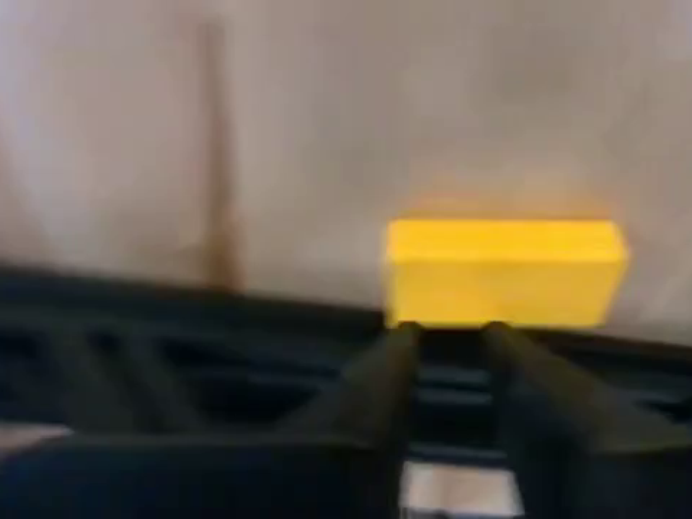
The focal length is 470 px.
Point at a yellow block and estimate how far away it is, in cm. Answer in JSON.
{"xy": [522, 273], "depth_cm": 11.9}
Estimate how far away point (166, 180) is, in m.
0.130
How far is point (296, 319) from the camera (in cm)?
14.8
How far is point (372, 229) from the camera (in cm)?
14.1
